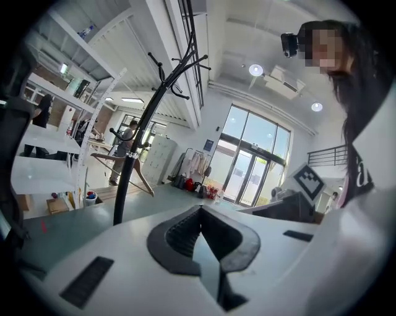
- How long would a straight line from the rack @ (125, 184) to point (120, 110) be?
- It comes to 652.0 cm.
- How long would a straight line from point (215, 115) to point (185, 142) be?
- It comes to 177.5 cm.
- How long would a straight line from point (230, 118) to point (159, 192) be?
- It comes to 411.3 cm.
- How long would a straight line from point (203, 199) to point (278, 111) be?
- It comes to 512.4 cm.
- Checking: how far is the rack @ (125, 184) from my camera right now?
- That's 36.8 cm.
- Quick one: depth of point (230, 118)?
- It's 400.7 cm away.
